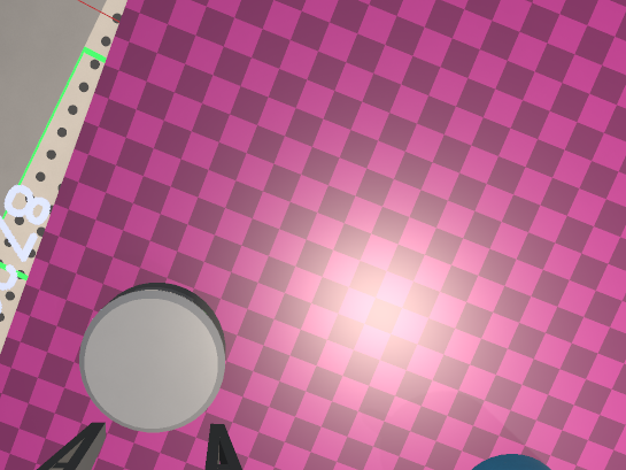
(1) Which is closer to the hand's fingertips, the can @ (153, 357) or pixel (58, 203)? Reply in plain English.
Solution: the can @ (153, 357)
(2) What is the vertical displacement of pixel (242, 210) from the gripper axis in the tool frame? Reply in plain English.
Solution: Shift 54 millimetres up to line up.
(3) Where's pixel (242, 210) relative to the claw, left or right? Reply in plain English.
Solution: Should be right.
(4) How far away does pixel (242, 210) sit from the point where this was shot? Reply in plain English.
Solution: That's 359 millimetres.
